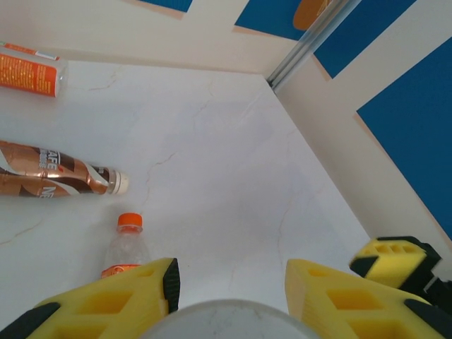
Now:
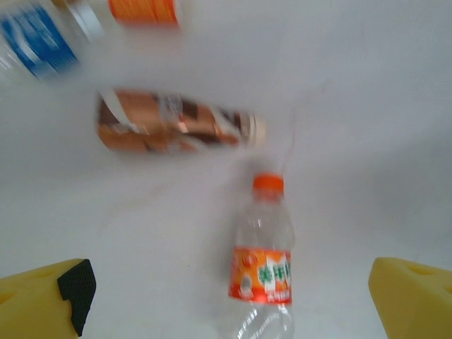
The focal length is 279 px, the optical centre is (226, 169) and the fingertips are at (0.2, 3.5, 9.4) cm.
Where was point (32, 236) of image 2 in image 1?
out of view
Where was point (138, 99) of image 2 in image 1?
[21, 151]
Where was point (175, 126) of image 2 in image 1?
[53, 175]
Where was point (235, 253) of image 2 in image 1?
[103, 274]
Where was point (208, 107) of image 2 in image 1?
[82, 162]
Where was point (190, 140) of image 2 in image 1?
[65, 187]
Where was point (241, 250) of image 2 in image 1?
[108, 270]
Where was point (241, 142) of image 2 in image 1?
[109, 191]
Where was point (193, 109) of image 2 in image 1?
[70, 162]
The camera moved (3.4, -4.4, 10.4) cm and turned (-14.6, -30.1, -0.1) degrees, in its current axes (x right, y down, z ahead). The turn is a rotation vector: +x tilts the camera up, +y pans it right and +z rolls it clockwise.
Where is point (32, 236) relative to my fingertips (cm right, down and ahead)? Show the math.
Same point in image 1: out of view, so can't triangulate
Depth ≈ 27.1 cm
Right of the camera ≈ -19.2 cm
Down from the camera ≈ 6.6 cm
From the fingertips = (right, down, depth) - fingertips = (-19.2, 6.6, 27.1) - (0.2, 3.5, 9.4) = (-19.4, 3.1, 17.7) cm
Between the fingers? no
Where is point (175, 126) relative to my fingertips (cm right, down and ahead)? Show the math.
Same point in image 1: (53, 175)
Lens distortion: small
Without the rotation = (53, 175) rotated by (14.6, 30.1, 0.1) degrees = (216, 106)
Shift in x = 216 - 175 = 41 px
Pixels from centre = 216 - 226 = -10 px
Depth = (focal length × move right - pixels from centre × move ahead) / shift = (279 × 3.4 - (-10) × 10.4) / 41 = (948.6 - (-104)) / 41 = 1052.6 / 41 = 25.7 cm
Right of the camera = (x - centre x) × depth / focal length = (175 - 226) × 25.7 / 279 = -4.7 cm
Down from the camera = (y - centre y) × depth / focal length = (126 - 169) × 25.7 / 279 = -4.0 cm
From the fingertips = (right, down, depth) - fingertips = (-4.7, -4.0, 25.7) - (0.2, 3.5, 9.4) = (-4.9, -7.5, 16.3) cm
Between the fingers? no
